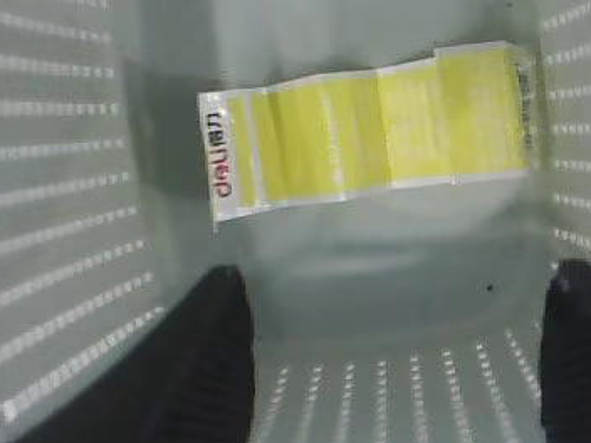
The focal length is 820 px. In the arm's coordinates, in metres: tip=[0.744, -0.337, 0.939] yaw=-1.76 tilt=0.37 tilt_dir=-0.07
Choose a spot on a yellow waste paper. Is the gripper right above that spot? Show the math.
Yellow waste paper: pixel (371, 140)
Spot straight below the gripper: (402, 171)
Error right in the image ≈ -0.010 m
Error up in the image ≈ 0.009 m
Image right, in the arm's axes = (cos(yaw), sin(yaw)) = (cos(-1.76), sin(-1.76)) = (-0.188, -0.982)
Image up, in the arm's axes = (-sin(yaw), cos(yaw)) = (0.982, -0.188)
Move = error right × image right + error up × image up = -0.010 × (-0.188, -0.982) + 0.009 × (0.982, -0.188) = (0.011, 0.008) m
Target = tip + move = (0.744, -0.337) + (0.011, 0.008) = (0.755, -0.329) m
Length of the move = √(0.011² + 0.008²) = 0.014 m
Lined up (within 0.02 m)? 0.014 < 0.02, so yes
